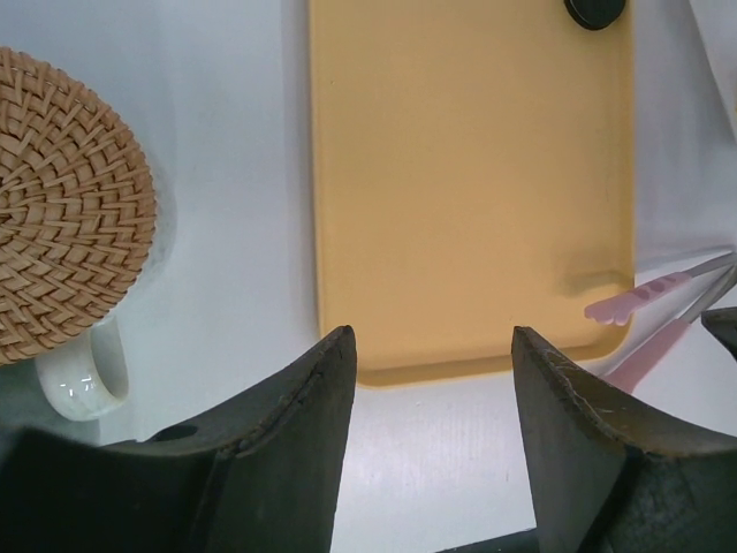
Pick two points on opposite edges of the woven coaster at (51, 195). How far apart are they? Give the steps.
Actual size ≈ 8.8 cm
Opposite edges: (51, 67), (51, 348)
Apparent size = 348 - 67 = 281 px
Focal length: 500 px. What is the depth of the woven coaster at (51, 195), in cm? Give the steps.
Depth = focal length × actual size / apparent size = 500 × 8.8 / 281 = 15.7 cm
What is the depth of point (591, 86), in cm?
34.4
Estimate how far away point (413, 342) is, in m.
0.302
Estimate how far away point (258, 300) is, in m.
0.267
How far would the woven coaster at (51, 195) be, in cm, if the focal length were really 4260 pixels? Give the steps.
Depth = focal length × actual size / apparent size = 4260 × 8.8 / 281 = 133.4 cm
